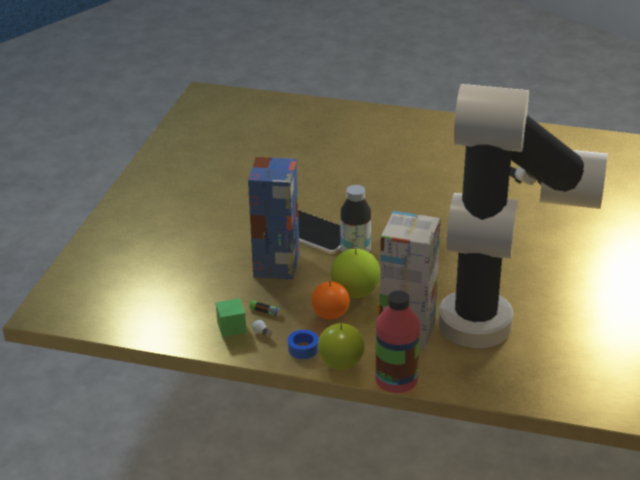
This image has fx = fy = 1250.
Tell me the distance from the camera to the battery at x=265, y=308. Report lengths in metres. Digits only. 1.98
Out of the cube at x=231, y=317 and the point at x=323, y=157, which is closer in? cube at x=231, y=317
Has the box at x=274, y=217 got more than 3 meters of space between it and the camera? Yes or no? no
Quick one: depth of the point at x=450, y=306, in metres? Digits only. 1.94
